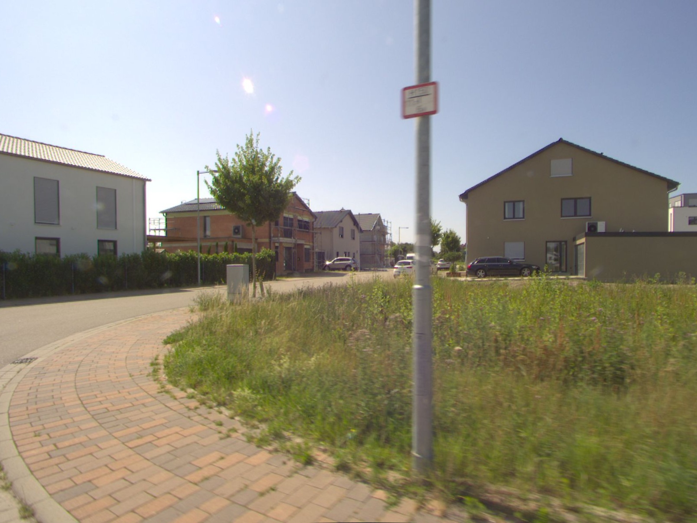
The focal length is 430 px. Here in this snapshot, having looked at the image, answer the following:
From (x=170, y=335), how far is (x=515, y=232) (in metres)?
27.4

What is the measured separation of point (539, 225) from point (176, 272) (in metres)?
24.2

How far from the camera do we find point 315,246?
5398cm

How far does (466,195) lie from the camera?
3214 centimetres

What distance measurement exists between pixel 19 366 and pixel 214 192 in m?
10.7

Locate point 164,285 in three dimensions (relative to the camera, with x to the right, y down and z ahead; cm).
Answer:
(-1001, 128, 2357)

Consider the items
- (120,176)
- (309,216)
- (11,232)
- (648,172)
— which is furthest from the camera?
(309,216)

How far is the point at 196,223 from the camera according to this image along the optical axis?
4169cm

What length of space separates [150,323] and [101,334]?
1.62 m

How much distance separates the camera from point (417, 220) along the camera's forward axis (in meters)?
2.80

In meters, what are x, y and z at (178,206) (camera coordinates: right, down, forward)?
(-17.24, -5.35, 44.12)

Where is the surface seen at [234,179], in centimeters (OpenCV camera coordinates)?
(-427, -297, 1626)

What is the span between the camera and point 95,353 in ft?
25.6

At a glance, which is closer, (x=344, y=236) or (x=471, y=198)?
(x=471, y=198)

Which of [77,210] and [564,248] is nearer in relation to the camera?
[77,210]

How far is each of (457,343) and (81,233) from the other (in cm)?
2158

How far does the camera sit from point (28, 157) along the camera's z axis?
20.0 m

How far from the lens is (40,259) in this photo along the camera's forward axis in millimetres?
18077

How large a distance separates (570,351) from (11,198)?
2298 centimetres

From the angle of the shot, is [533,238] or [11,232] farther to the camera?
[533,238]

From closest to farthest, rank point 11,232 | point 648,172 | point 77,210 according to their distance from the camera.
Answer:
1. point 11,232
2. point 77,210
3. point 648,172

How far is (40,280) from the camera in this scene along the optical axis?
18.1 metres

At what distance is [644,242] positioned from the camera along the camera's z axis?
910 inches
